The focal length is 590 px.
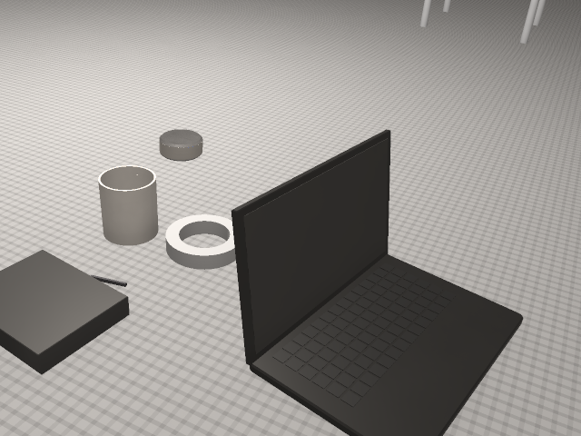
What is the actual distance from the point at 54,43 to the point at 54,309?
1347 millimetres

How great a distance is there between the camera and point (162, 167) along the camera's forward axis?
111.4cm

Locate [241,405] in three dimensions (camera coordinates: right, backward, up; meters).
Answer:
(-0.052, -0.635, -0.202)

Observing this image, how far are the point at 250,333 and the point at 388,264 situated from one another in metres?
0.29

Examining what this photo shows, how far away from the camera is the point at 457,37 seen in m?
2.23

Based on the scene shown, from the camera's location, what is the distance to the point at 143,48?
1.81m

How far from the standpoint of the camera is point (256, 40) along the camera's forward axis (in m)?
1.99

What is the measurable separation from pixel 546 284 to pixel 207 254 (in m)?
0.49

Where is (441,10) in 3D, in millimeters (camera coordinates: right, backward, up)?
(677, -2676, 930)

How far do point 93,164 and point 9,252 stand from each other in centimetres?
30.2

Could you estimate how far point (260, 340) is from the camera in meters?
0.68

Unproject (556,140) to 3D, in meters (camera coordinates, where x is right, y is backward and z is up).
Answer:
(0.612, -1.386, 0.179)

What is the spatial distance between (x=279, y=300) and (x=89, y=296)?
238 millimetres

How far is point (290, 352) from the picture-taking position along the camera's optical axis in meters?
0.69

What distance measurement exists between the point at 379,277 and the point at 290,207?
9.26 inches

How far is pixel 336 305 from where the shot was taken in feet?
2.54

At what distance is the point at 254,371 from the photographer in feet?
2.21

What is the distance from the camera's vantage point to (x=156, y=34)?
1972 mm
